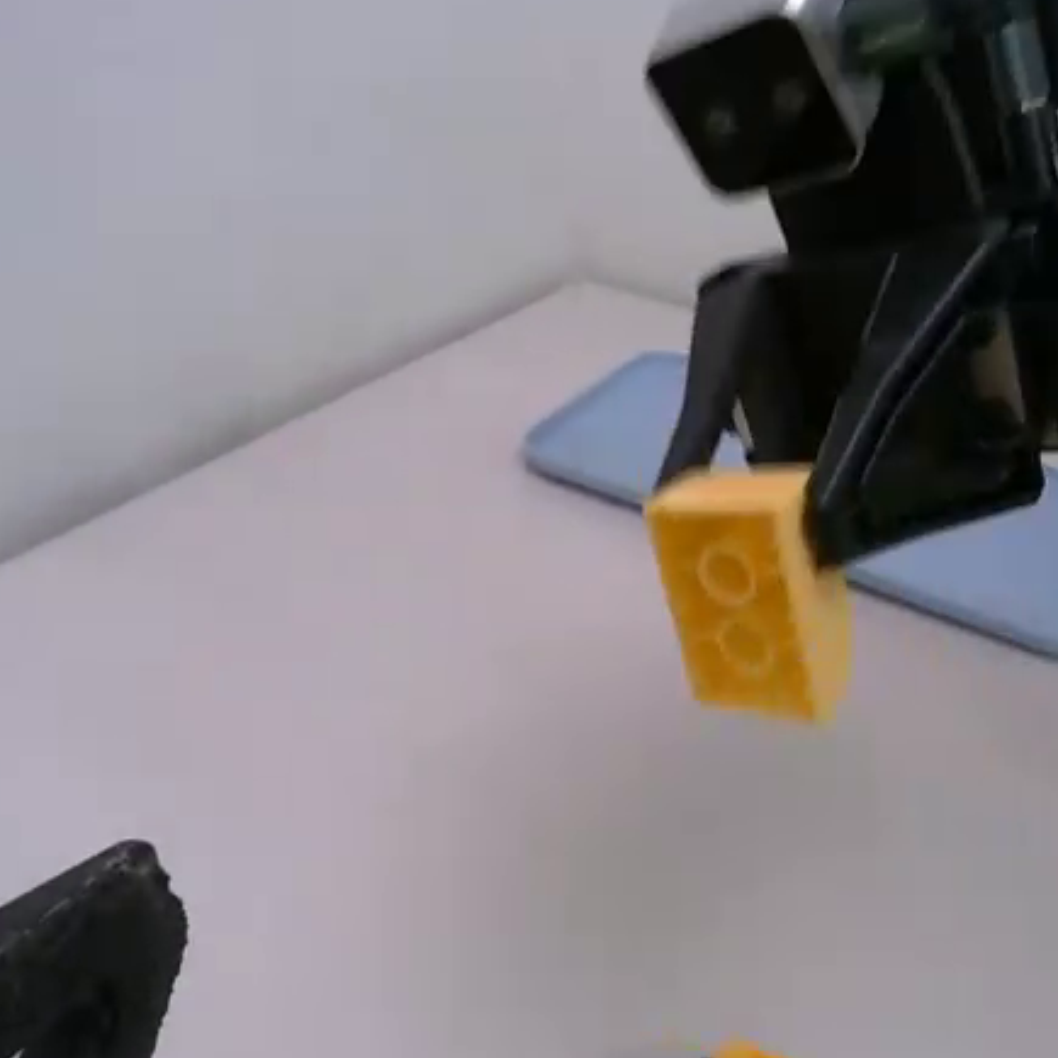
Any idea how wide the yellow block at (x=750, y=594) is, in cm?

About 3.4 cm

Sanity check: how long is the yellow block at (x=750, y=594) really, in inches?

About 2.0 in

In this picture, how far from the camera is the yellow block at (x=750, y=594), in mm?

About 179 mm

